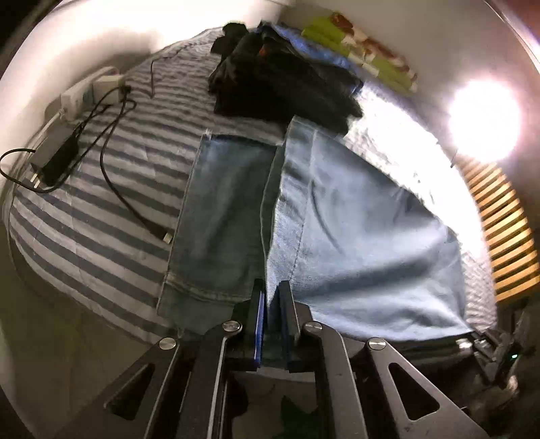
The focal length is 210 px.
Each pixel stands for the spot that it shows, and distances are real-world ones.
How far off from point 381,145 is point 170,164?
446 mm

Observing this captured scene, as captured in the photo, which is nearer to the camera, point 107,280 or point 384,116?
point 107,280

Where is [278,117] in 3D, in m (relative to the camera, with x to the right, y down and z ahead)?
(0.013, -0.175, 0.301)

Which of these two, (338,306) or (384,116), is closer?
(338,306)

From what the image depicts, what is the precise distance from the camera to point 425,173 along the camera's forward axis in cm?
46.8

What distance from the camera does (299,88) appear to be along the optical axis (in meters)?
0.263

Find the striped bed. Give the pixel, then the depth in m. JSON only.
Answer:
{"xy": [101, 203], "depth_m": 0.170}

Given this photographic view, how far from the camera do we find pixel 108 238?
161mm

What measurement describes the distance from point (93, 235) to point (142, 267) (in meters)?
0.069

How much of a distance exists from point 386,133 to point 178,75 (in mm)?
541

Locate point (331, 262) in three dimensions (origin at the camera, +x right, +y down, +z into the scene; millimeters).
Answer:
(57, 34, 188)

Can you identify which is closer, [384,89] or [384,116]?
[384,116]

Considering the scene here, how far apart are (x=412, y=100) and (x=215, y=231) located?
1.631 metres

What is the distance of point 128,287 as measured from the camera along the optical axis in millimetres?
152

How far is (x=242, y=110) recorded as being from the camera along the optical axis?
0.286 m

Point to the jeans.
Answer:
(354, 236)

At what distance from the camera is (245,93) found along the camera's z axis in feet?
0.895

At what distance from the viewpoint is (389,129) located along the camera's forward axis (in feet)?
1.639

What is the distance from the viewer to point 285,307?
94 mm
